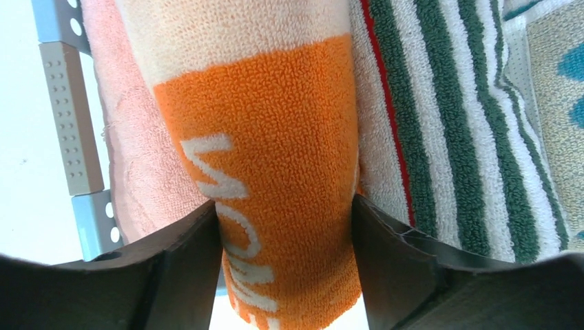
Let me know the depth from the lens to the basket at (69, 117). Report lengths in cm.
15.0 cm
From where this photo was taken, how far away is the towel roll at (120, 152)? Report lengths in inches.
6.2 in
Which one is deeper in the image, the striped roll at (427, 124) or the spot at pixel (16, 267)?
the striped roll at (427, 124)
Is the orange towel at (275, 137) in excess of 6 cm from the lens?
yes
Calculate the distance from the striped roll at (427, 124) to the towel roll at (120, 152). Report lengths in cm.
15.1 cm
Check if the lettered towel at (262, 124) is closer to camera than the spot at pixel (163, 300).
no
